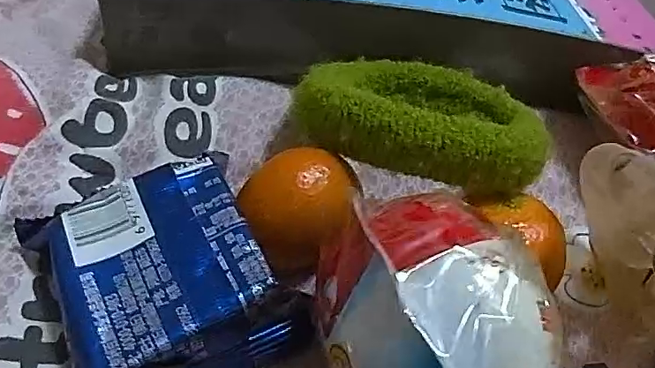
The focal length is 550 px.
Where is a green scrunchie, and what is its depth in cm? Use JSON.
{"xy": [420, 123], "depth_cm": 14.1}
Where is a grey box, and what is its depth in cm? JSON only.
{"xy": [314, 44], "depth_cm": 18.4}
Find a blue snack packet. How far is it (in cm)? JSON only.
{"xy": [155, 274], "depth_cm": 11.8}
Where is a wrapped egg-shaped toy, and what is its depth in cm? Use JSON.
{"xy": [447, 326], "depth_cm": 10.0}
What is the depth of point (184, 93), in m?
0.171
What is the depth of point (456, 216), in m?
0.117
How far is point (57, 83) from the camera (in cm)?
15.9
